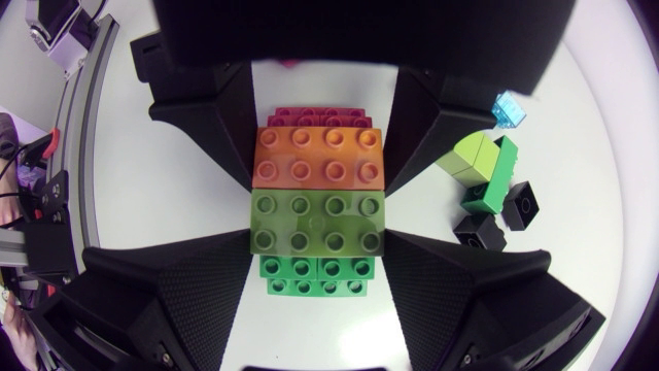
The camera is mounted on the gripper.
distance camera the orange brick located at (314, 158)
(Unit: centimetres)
12.4 cm

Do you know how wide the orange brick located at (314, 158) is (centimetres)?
3.4 cm

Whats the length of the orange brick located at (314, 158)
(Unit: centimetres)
6.9 cm

